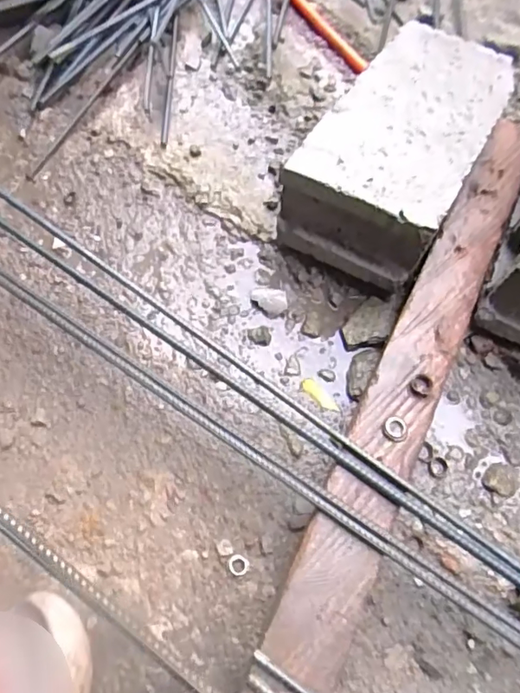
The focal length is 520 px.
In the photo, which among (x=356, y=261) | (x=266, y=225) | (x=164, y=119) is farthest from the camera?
(x=164, y=119)

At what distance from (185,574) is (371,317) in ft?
1.275

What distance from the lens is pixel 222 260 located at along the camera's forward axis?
73.4 centimetres

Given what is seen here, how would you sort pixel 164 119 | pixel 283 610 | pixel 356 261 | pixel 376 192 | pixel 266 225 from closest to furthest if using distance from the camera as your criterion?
pixel 283 610 < pixel 376 192 < pixel 356 261 < pixel 266 225 < pixel 164 119

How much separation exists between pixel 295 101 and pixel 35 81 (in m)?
0.445

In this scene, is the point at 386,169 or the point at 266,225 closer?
the point at 386,169

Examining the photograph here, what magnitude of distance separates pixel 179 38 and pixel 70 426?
71.6 cm

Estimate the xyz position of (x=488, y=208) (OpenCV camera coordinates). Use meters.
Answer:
(0.305, -0.184, 0.713)

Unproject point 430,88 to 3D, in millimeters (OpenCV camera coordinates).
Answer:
(225, -341, 711)

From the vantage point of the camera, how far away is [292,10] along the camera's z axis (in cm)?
100.4

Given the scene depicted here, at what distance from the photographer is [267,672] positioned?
1.424ft

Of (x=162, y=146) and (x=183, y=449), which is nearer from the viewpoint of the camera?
(x=183, y=449)

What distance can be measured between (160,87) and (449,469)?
739 millimetres

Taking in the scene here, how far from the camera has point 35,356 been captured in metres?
0.643

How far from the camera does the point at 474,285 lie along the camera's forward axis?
2.158ft

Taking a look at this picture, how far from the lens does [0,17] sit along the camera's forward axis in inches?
35.94

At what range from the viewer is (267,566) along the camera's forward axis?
0.540 m

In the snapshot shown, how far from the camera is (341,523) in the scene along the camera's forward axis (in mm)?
502

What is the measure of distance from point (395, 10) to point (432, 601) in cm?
99.0

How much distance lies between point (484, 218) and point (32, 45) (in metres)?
0.769

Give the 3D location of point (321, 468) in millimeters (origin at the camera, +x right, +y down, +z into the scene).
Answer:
(72, 144, 605)

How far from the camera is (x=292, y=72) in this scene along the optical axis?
0.894m

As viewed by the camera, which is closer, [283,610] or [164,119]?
[283,610]
